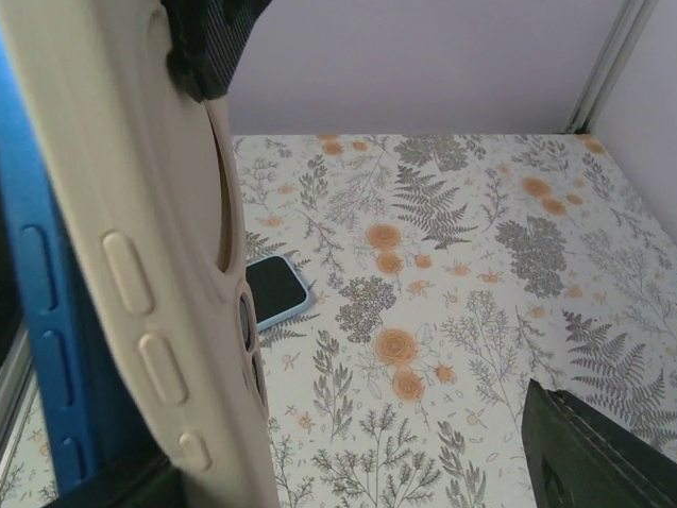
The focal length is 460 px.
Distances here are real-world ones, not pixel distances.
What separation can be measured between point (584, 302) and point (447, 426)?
22.1cm

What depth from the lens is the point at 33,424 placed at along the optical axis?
0.394 metres

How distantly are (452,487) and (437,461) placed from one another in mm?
22

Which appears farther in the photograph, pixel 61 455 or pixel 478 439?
pixel 478 439

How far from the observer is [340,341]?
17.63 inches

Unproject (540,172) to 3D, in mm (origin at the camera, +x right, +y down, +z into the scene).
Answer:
(289, -116, 629)

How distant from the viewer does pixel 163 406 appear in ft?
0.210

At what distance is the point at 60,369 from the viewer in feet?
0.231

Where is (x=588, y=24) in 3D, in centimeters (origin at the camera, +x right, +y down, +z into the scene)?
(35.7, -32.8, 62.1)

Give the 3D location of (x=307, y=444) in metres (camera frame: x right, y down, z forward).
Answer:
(-0.025, 0.160, 0.385)

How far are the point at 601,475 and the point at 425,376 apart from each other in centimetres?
37.2

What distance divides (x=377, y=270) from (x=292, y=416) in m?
0.183

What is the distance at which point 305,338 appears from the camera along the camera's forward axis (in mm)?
450

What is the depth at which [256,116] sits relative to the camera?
0.705m

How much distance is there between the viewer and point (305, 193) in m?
0.584

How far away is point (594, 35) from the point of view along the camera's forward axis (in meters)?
0.634

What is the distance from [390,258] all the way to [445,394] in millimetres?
167

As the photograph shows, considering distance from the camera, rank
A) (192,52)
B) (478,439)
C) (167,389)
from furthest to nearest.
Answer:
(478,439)
(192,52)
(167,389)

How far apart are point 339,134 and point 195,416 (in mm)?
633

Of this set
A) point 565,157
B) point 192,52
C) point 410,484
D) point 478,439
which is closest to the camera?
point 192,52

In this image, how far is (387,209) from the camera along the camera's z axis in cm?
56.9

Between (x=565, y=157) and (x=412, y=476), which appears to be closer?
(x=412, y=476)

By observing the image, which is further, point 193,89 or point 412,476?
point 412,476
